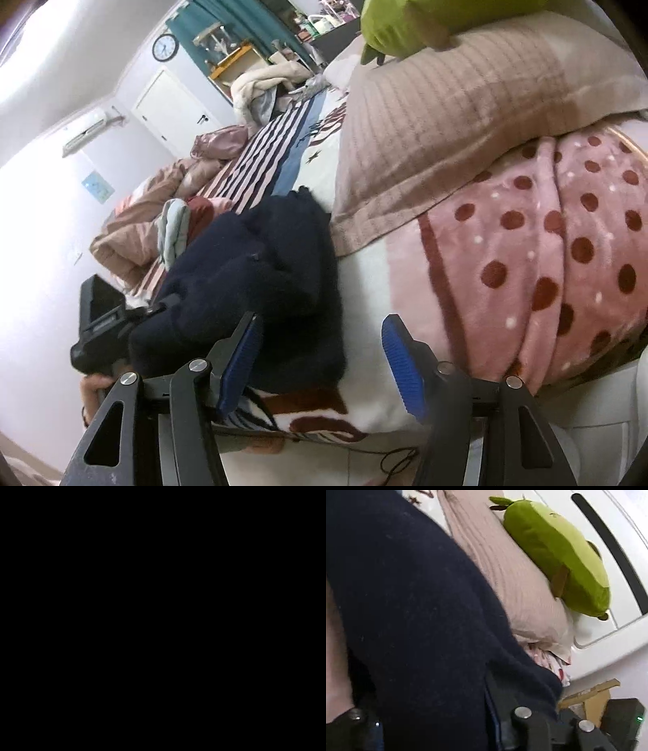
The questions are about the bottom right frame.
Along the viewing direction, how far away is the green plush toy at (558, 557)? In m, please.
0.471 metres, roughly.
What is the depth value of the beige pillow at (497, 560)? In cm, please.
Somewhere near 37.2 centimetres.
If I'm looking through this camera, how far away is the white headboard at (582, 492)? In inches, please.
The white headboard at (582, 492) sits about 29.1 inches away.
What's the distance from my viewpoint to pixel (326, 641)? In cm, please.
Around 11.2 centimetres.
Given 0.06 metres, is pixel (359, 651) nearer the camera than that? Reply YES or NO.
NO
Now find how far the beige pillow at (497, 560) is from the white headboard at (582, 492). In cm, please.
They're about 68.9 centimetres apart.
